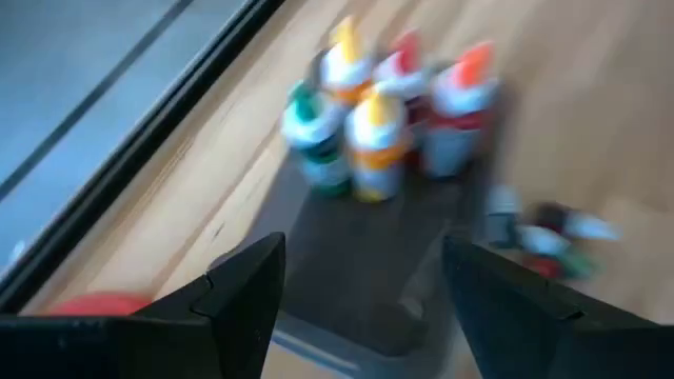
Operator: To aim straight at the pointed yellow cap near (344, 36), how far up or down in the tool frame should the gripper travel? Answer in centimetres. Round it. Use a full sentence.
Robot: Seen from the wrist camera, the pointed yellow cap near (344, 36) sits off the gripper axis vertically, at 7 centimeters up.
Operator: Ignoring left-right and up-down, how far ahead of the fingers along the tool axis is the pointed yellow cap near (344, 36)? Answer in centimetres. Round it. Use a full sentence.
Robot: Only counting the approach direction, the pointed yellow cap near (344, 36) is forward of the fingertip plane by 12 centimeters.
